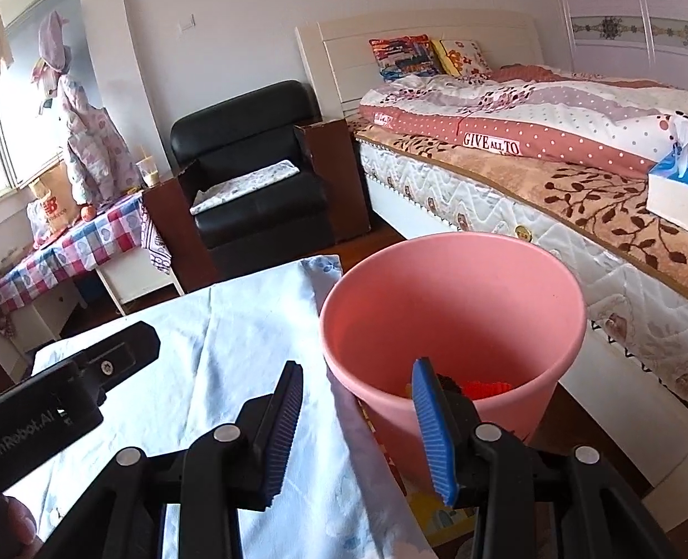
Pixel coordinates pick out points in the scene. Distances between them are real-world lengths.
Prompt: Any idea how far point (442, 401) is from point (187, 199)? Reply in plain English.
Response: About 1.44 metres apart.

Prompt: Let me know the depth of point (248, 45). Reply in plain English.
Response: 1.62 metres.

Prompt: Which object has the greater depth, point (332, 20) or point (255, 310)? Reply in plain English.
Response: That's point (332, 20).

Prompt: Find the depth of point (131, 113). Reply in plain English.
Response: I'd estimate 1.53 metres.

Prompt: Tell me the distance from the viewpoint to point (467, 69). Reply in plain English.
Response: Looks like 1.68 metres.

Prompt: dist point (255, 310) to point (131, 113)? Reply in plain English.
Response: It's about 1.89 metres.

